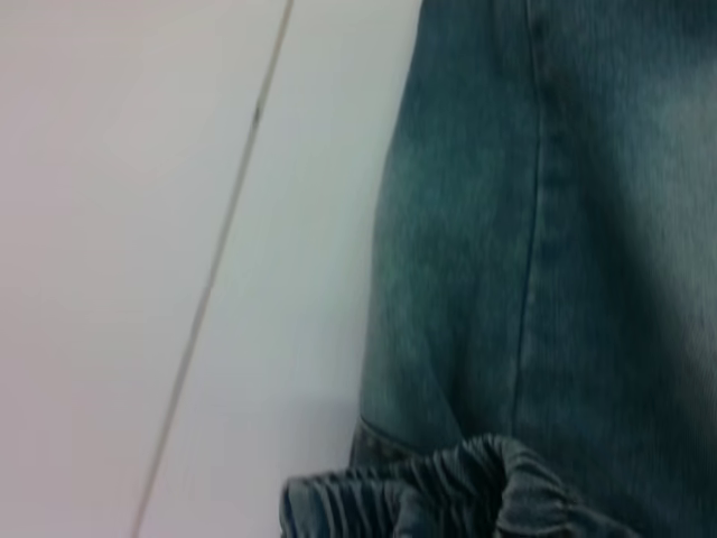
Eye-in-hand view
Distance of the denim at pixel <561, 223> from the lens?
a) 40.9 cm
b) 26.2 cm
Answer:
b
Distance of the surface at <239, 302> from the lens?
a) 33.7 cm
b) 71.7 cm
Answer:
a
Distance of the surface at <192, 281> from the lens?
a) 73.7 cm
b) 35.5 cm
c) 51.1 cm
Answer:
b
